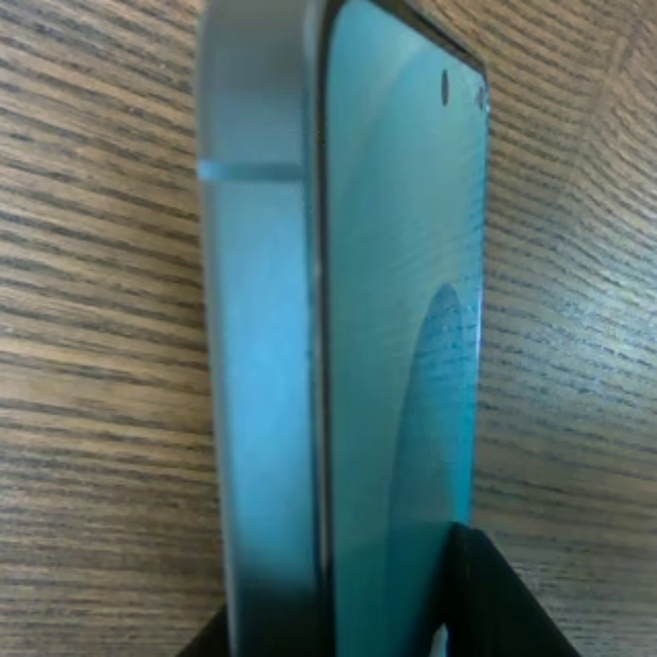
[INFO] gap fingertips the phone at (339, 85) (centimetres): 6.7
